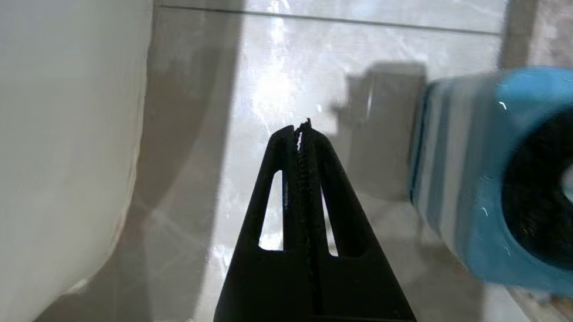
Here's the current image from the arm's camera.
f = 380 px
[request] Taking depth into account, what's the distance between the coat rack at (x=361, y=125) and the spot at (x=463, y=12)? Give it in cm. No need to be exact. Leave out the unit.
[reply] no coat rack visible
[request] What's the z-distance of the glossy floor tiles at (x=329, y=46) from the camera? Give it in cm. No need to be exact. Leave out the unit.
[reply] 36
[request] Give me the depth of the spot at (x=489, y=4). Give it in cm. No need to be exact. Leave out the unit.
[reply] 34
